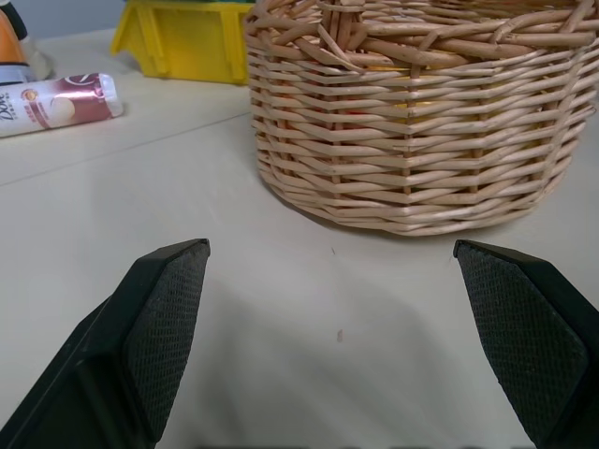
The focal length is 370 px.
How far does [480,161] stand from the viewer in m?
0.161

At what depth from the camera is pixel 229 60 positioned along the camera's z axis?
363 mm

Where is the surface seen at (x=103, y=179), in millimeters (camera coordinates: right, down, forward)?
(-137, -33, 256)

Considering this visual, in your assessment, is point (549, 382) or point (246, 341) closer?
point (549, 382)

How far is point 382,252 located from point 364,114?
0.237ft

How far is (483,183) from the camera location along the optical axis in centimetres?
17.5

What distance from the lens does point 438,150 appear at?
163mm

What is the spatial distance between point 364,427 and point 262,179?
16.5cm

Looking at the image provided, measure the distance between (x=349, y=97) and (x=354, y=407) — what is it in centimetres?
12.1

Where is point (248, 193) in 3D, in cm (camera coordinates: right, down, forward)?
(-3.3, -2.1, 23.6)

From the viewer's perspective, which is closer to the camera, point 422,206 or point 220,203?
point 422,206

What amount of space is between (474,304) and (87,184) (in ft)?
0.827

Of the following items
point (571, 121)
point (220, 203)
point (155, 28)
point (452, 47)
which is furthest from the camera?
point (155, 28)

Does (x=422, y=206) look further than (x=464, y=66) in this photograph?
Yes

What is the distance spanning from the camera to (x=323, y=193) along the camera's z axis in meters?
0.192

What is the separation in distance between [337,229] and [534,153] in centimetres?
10.1

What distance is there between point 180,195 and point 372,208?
0.125 m

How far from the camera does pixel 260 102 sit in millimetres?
199

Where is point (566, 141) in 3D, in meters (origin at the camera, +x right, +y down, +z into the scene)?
(0.134, -0.043, 0.184)

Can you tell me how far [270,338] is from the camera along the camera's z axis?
0.154 meters

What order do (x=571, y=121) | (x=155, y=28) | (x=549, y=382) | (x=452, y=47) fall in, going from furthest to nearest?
(x=155, y=28)
(x=571, y=121)
(x=452, y=47)
(x=549, y=382)

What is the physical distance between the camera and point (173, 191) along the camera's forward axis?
0.789 ft

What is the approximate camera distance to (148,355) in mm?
65
